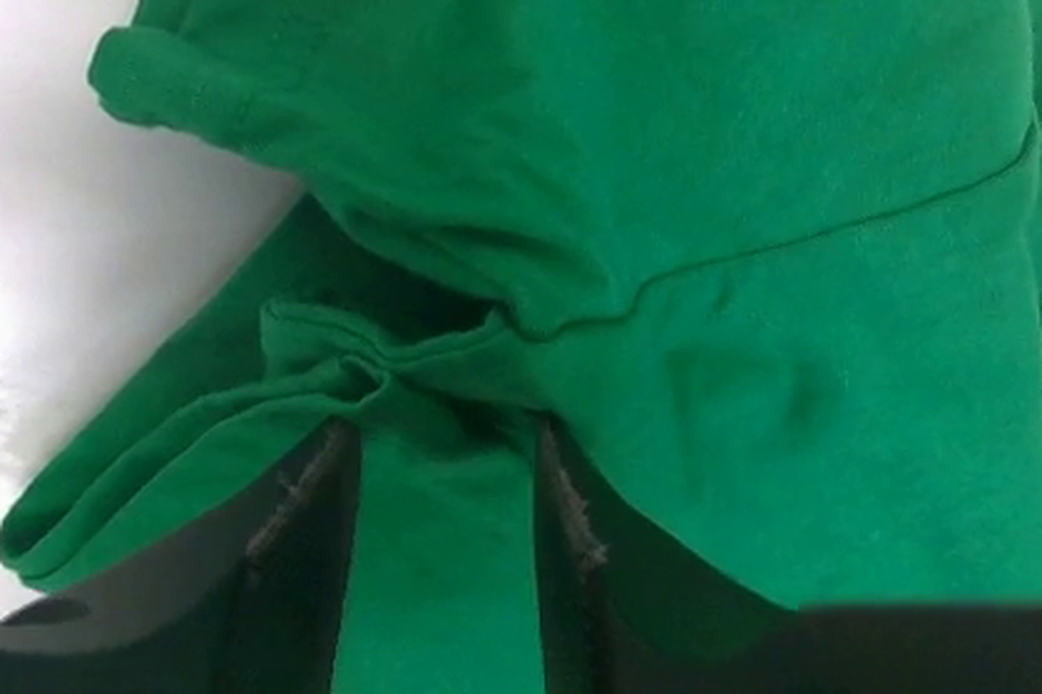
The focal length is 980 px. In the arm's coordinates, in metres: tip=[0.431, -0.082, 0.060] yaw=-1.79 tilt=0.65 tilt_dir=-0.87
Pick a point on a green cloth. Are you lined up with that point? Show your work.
Green cloth: pixel (655, 50)
Where the gripper would land if it went straight down: (402, 385)
Gap right in the image ≈ 0.047 m
Gap up in the image ≈ 0.052 m
Image right, in the arm's axes = (cos(yaw), sin(yaw)) = (cos(-1.79), sin(-1.79)) = (-0.217, -0.976)
Image up, in the arm's axes = (-sin(yaw), cos(yaw)) = (0.976, -0.217)
Move = gap right × image right + gap up × image up = 0.047 × (-0.217, -0.976) + 0.052 × (0.976, -0.217) = (0.041, -0.057) m
New position = tip + move = (0.431, -0.082) + (0.041, -0.057) = (0.472, -0.139) m
Distance to move = √(0.041² + (-0.057)²) = 0.070 m
Lined up (within 0.02 m)? 0.070 ≥ 0.02, so no
